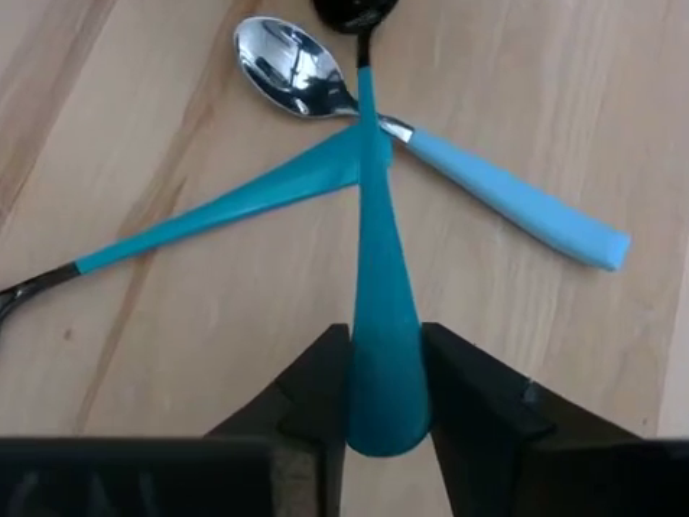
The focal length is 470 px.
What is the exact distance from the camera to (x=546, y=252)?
174 millimetres

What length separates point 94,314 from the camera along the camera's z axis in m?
0.15

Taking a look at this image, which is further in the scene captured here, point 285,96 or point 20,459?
point 285,96

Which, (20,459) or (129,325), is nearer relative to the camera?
(20,459)

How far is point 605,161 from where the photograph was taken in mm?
185

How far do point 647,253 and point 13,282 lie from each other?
0.22 m

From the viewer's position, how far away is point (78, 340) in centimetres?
14.5

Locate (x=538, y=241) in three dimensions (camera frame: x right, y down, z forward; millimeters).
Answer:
(72, -6, 174)

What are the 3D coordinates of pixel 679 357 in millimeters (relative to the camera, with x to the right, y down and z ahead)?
(124, 37, 174)

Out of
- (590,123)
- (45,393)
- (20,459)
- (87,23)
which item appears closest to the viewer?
(20,459)

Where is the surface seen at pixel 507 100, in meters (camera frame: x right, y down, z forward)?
(0.064, -0.062, 0.184)

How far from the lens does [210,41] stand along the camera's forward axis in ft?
0.56

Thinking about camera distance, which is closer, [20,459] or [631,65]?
[20,459]

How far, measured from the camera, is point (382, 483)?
0.15 metres

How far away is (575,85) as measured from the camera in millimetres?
190

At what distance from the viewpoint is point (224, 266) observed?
0.16 metres

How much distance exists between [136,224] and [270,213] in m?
0.04

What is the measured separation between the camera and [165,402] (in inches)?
5.72

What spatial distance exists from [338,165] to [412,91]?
0.04 meters

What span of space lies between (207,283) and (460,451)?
0.10 m

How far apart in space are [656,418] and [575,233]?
0.07 meters

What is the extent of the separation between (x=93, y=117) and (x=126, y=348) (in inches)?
3.13

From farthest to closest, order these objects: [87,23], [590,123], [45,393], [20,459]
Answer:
[590,123], [87,23], [45,393], [20,459]
